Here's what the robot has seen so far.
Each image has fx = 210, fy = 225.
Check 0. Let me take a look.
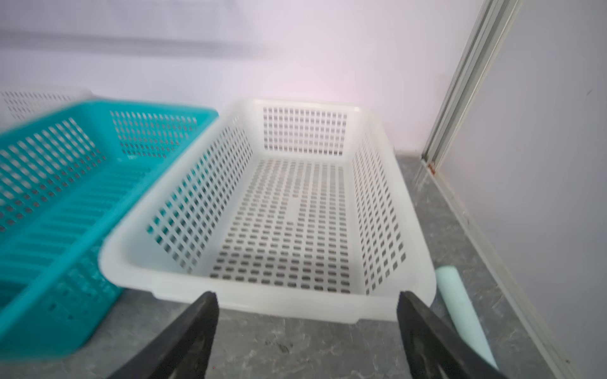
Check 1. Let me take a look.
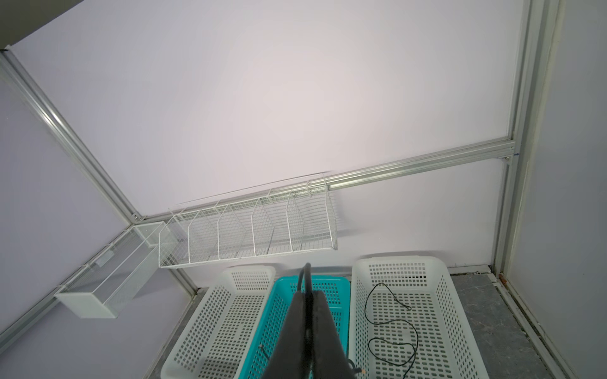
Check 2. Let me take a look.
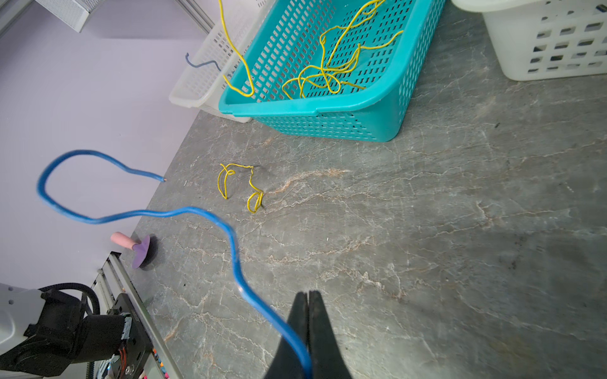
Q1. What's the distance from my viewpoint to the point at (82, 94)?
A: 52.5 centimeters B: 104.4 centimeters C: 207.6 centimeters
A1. A

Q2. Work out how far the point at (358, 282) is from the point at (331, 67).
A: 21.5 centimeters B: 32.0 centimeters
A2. B

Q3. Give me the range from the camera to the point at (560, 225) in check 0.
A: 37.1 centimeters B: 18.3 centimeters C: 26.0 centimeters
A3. C

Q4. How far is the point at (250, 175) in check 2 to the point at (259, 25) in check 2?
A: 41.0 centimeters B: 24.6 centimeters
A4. B

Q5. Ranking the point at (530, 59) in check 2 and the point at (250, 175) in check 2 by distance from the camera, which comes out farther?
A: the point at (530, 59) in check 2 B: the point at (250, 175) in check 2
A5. B

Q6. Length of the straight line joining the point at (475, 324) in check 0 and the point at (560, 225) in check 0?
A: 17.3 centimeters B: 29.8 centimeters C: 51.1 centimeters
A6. A

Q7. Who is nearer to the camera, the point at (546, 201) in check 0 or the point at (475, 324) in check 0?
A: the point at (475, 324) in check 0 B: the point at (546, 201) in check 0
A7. A

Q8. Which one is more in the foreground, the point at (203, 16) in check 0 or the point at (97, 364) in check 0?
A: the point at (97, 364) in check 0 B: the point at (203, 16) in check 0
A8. A

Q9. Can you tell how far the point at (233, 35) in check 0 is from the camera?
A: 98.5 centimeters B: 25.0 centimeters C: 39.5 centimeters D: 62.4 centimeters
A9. C

